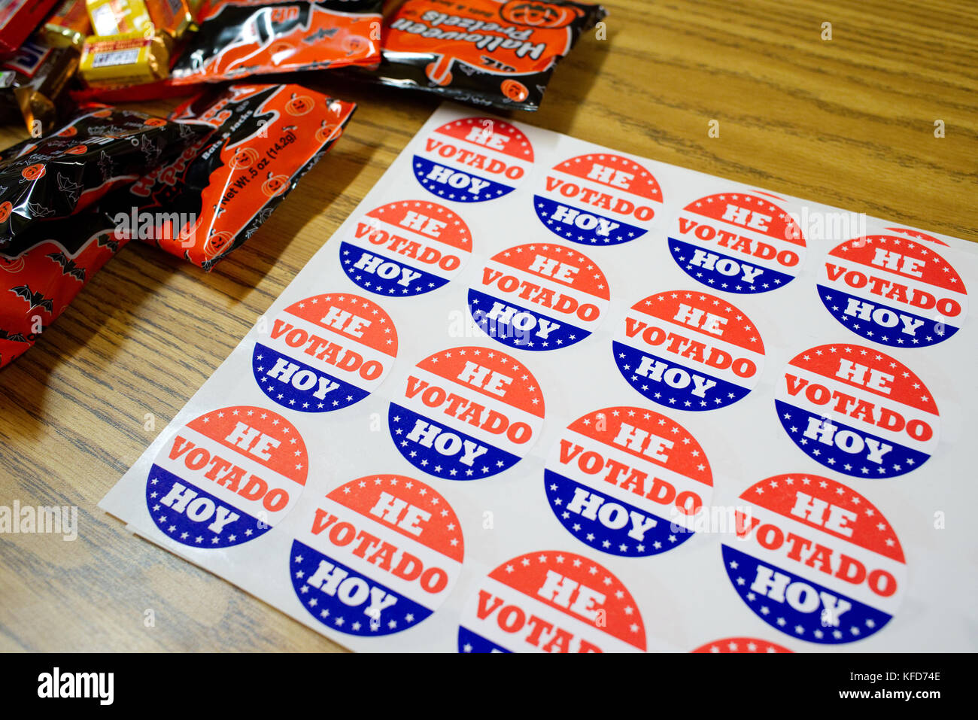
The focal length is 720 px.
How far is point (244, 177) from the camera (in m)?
0.278
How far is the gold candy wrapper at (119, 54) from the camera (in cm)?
31.0
